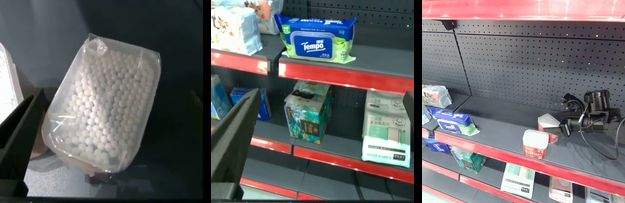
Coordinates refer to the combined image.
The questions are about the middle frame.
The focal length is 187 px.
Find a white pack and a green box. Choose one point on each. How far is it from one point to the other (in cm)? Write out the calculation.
White pack: at (386, 132), depth ≈ 70.0 cm
Green box: at (307, 115), depth ≈ 64.4 cm
Gap in the image plane ≈ 29.8 cm
Depth gap = 70.0 − 64.4 = 5.6 cm
Total distance = √(gap in the image plane² + depth gap²) = √(29.8² + 5.6²) = 30.3 cm
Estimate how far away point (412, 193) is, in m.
0.954
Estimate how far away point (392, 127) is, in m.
0.706
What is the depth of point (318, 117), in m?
0.634
